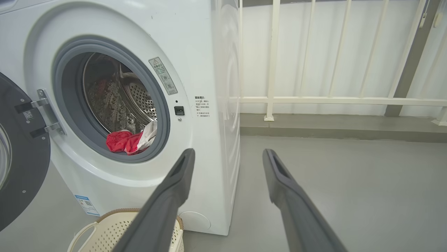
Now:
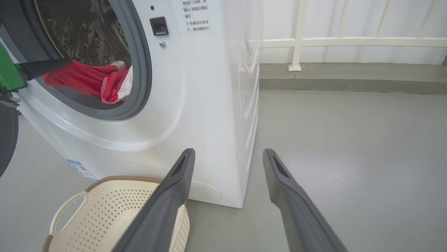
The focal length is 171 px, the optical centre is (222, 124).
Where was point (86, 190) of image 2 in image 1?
[97, 221]
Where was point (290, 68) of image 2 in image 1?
[265, 119]
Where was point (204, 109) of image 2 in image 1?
[202, 158]
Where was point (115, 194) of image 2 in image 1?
[118, 226]
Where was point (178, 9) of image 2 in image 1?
[193, 106]
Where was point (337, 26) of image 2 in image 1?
[299, 88]
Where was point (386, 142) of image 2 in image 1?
[339, 180]
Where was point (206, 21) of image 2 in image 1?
[208, 113]
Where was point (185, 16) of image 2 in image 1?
[197, 109]
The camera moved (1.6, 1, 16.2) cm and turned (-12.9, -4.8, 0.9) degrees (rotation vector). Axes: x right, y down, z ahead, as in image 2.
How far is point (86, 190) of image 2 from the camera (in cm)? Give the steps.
Match in image 1: (97, 221)
Lens distortion: small
Corrected for the turn = (97, 221) rotated by (12.9, 4.8, -0.9) degrees = (129, 173)
Shift in x = 129 − 86 = 43 px
Pixels from centre = 129 − 222 = -93 px
Depth = (focal length × move right − pixels from centre × move ahead) ÷ shift = (171 × 1.6 − (-93) × 16.2) ÷ 43 = (273.6 − (-1506.6)) ÷ 43 = 1780.2 ÷ 43 = 41.4 cm
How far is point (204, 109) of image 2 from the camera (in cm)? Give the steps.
Match in image 1: (202, 158)
Lens distortion: small
Corrected for the turn = (202, 158) rotated by (12.9, 4.8, -0.9) degrees = (217, 119)
Shift in x = 217 − 204 = 13 px
Pixels from centre = 217 − 222 = -5 px
Depth = (focal length × move right − pixels from centre × move ahead) ÷ shift = (171 × 1.6 − (-5) × 16.2) ÷ 13 = (273.6 − (-81)) ÷ 13 = 354.6 ÷ 13 = 27.3 cm
